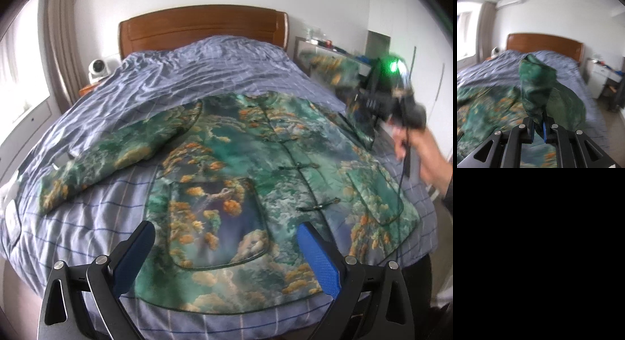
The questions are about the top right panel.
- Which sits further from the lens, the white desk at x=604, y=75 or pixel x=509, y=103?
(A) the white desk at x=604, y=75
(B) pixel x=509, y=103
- (A) the white desk at x=604, y=75
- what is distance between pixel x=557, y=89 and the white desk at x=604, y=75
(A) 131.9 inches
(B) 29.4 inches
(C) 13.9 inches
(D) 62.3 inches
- (D) 62.3 inches
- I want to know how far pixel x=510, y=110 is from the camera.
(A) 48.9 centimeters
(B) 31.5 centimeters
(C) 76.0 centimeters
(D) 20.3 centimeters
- (B) 31.5 centimeters
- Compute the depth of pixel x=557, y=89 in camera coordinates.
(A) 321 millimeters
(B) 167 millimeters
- (B) 167 millimeters
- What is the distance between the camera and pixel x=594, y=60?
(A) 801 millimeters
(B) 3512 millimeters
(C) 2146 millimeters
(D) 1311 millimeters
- (D) 1311 millimeters
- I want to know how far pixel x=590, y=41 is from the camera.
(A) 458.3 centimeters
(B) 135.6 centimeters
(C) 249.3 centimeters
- (B) 135.6 centimeters
